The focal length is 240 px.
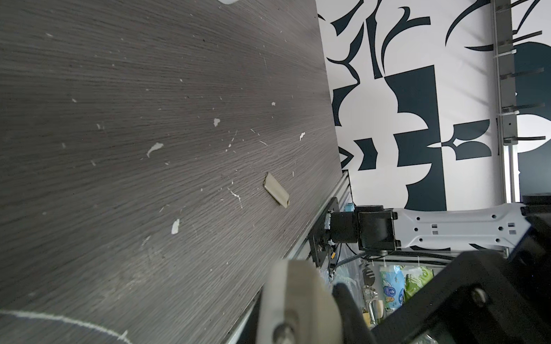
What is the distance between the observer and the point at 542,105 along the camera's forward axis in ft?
1.66

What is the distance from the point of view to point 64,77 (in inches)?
5.87

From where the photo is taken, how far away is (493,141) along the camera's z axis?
578 mm

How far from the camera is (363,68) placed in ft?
2.25

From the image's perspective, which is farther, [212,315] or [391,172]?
[391,172]

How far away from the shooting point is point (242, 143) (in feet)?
0.95

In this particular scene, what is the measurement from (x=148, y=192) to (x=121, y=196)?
0.02 m

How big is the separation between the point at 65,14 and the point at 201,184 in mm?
137

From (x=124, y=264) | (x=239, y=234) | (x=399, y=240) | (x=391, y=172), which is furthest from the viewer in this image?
(x=391, y=172)

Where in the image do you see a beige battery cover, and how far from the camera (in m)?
(276, 190), 0.348 m

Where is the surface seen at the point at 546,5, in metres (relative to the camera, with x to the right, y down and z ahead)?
(0.641, -0.370, 0.470)

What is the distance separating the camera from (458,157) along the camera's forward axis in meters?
0.62

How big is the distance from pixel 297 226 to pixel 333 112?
0.47 meters

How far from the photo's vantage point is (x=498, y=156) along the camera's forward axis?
57.9 centimetres

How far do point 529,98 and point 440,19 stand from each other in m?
0.30

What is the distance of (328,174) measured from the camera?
594 millimetres

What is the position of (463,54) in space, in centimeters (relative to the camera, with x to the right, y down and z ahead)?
(50.5, -29.4, 56.5)

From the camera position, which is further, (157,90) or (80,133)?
(157,90)
